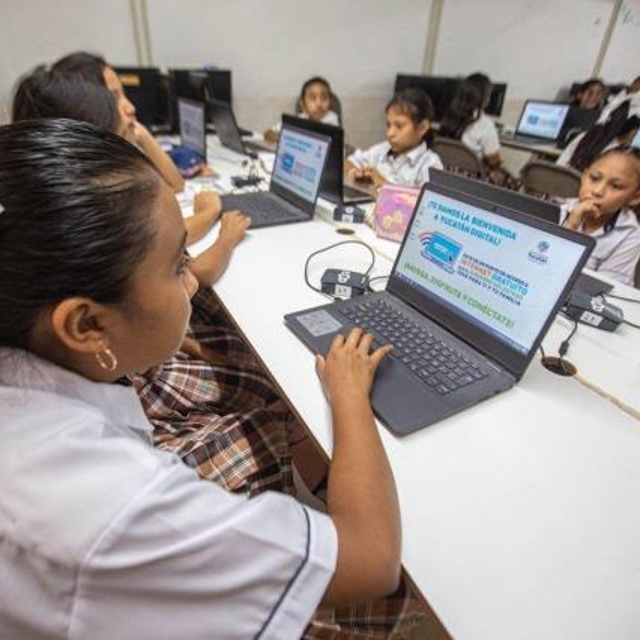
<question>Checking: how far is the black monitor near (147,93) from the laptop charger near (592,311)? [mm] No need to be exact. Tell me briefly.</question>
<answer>About 2033 mm, straight-line.</answer>
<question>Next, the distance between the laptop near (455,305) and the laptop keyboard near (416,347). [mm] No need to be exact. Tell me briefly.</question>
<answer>Just about 95 mm.</answer>
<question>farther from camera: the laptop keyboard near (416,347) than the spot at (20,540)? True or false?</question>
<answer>true</answer>
